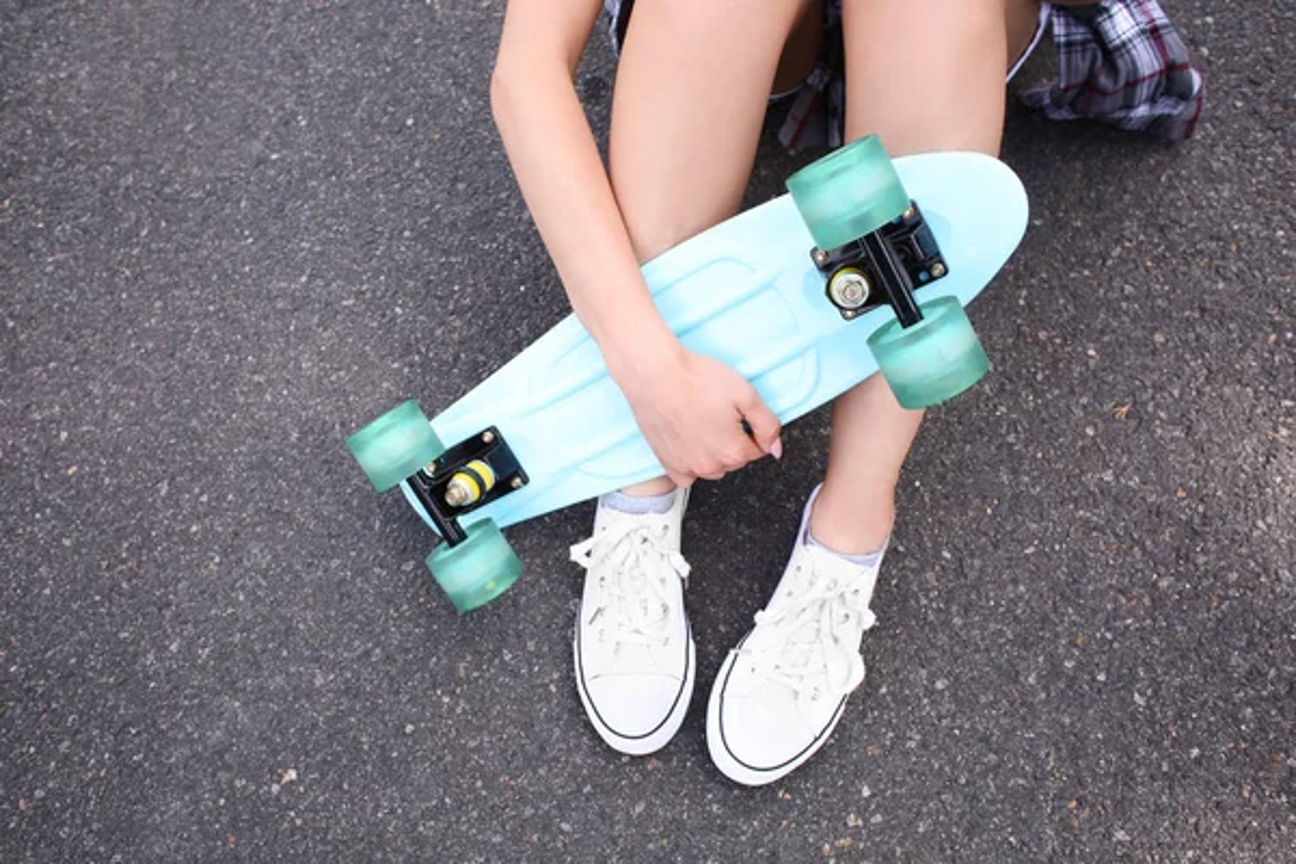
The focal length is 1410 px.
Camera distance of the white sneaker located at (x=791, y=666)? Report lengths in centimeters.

About 120 centimeters.

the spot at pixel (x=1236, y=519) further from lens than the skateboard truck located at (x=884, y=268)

Yes.

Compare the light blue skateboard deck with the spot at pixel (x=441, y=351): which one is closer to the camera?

The light blue skateboard deck.

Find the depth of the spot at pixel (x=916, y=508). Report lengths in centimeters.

About 128 centimeters.

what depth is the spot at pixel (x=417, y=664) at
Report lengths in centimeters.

About 127 centimeters.

